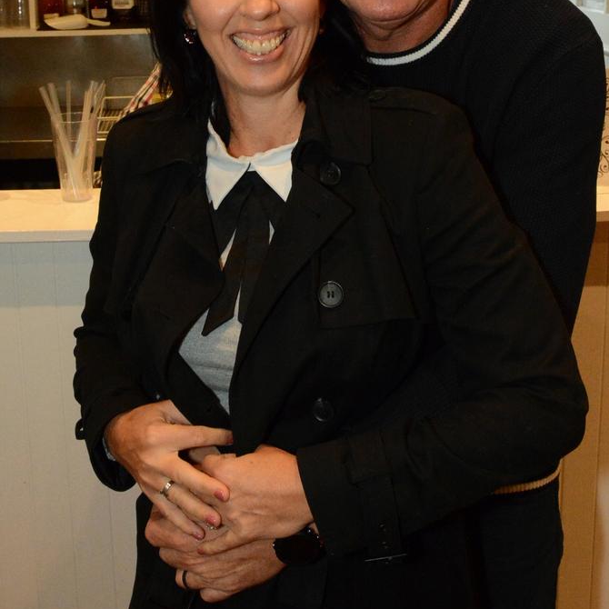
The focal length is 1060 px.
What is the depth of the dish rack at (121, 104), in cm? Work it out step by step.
Opposite edges: (141, 77), (99, 142)
Actual span ≈ 33.2 cm
Apparent span = √((141 - 99)² + (142 - 77)²) = 77 px
Depth = focal length × actual span / apparent span = 1060 × 33.2 / 77 = 457.0 cm
